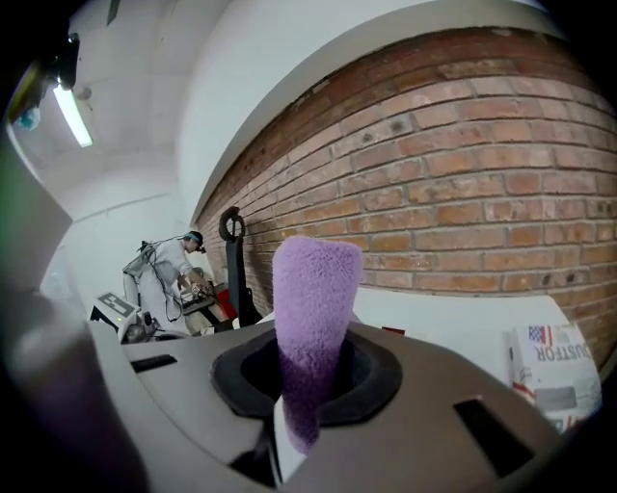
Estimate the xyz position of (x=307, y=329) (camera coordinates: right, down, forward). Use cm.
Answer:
(-0.1, 3.8, 5.9)

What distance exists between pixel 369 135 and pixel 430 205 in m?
0.24

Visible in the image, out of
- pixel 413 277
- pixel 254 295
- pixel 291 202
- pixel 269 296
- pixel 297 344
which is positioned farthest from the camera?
pixel 254 295

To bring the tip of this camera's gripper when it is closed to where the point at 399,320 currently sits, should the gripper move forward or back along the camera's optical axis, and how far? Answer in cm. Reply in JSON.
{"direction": "forward", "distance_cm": 18.7}

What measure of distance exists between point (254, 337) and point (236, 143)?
2.498 ft

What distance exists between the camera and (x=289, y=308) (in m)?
0.06

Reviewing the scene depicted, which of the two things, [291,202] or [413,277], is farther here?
[291,202]

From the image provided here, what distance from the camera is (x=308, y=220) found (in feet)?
1.79

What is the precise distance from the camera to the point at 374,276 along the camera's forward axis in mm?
438

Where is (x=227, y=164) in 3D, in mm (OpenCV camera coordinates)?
(-473, -464, 702)

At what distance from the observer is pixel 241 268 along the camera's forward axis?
1.838ft

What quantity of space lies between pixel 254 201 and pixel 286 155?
0.35 m

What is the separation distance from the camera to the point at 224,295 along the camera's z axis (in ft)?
4.28

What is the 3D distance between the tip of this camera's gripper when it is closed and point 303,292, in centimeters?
5.6

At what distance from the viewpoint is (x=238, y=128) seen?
445 mm

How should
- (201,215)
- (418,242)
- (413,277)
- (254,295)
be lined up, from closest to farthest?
1. (418,242)
2. (413,277)
3. (254,295)
4. (201,215)

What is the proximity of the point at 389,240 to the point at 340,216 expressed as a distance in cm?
16.8

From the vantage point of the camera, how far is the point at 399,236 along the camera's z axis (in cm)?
35.7

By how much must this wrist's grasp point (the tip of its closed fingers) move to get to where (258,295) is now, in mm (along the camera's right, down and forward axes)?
(-419, 364, 1034)

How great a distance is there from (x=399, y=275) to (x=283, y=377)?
422mm

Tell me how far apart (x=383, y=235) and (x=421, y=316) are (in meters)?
0.23

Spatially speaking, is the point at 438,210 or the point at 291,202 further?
the point at 291,202

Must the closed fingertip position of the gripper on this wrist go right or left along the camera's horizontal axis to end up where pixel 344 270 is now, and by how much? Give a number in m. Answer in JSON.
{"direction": "right", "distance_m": 0.022}

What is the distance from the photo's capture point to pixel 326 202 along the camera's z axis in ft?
1.56

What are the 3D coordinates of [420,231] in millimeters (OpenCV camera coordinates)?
(282, -35, 317)

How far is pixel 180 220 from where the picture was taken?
2202 mm

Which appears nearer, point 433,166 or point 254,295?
point 433,166
